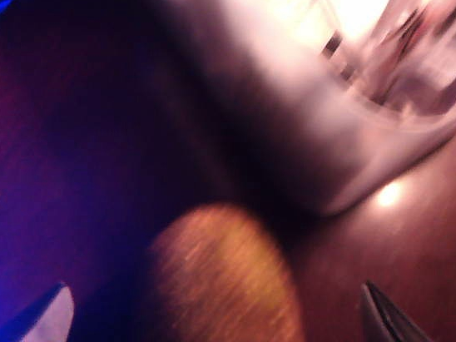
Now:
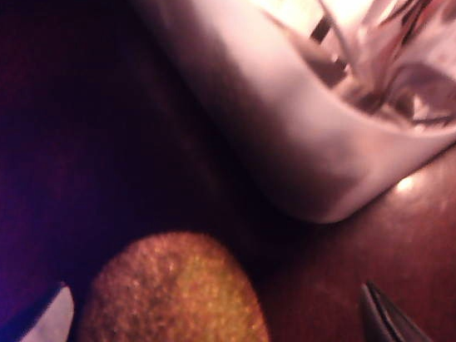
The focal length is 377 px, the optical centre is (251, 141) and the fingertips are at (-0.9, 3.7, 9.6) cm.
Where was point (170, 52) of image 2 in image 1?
[194, 63]
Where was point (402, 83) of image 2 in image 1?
[397, 90]
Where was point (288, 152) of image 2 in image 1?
[304, 145]
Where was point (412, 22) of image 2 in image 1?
[406, 42]
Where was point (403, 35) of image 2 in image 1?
[399, 52]
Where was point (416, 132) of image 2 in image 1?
[409, 127]
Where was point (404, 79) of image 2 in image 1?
[399, 87]
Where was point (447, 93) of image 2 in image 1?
[432, 100]
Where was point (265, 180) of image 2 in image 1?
[278, 174]
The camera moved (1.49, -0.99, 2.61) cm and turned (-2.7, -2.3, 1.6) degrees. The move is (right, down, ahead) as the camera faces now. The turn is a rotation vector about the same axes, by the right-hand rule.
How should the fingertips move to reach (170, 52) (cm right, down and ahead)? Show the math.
In image 1: (194, 63)
Lens distortion: small
With the camera's turn undone = (194, 63) rotated by (2.7, 2.3, -1.6) degrees = (206, 46)
Disparity in x = 206 − 170 = 36 px
Pixels from centre = 206 − 251 = -45 px
Depth = (focal length × move right − pixels from centre × move ahead) / disparity = (377 × 1.49 − (-45) × 2.61) / 36 = (561.73 − (-117.45)) / 36 = 679.18 / 36 = 18.9 cm
Right of the camera = (x − centre x) × depth / focal length = (170 − 251) × 18.9 / 377 = -4.1 cm
Down from the camera = (y − centre y) × depth / focal length = (52 − 141) × 18.9 / 377 = -4.5 cm
Offset = (right, down, depth) − fingertips = (-4.1, -4.5, 18.9) − (-0.9, 3.7, 9.6) = (-3.2, -8.2, 9.3) cm
If I closed now, would that point be between the fingertips? no
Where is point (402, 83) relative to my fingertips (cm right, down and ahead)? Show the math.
In image 1: (397, 90)
Lens distortion: small
With the camera's turn undone = (397, 90) rotated by (2.7, 2.3, -1.6) degrees = (414, 66)
Disparity in y = 66 − 83 = -17 px
Pixels from centre = 66 − 141 = -75 px
Depth = (focal length × move down − pixels from centre × move ahead) / disparity = (377 × (-0.99) − (-75) × 2.61) / (-17) = (-373.23 − (-195.75)) / (-17) = -177.48 / (-17) = 10.4 cm
Right of the camera = (x − centre x) × depth / focal length = (402 − 251) × 10.4 / 377 = 4.2 cm
Down from the camera = (y − centre y) × depth / focal length = (83 − 141) × 10.4 / 377 = -1.6 cm
Offset = (right, down, depth) − fingertips = (4.2, -1.6, 10.4) − (-0.9, 3.7, 9.6) = (5.1, -5.3, 0.8) cm
If I closed now, would that point be between the fingertips? no
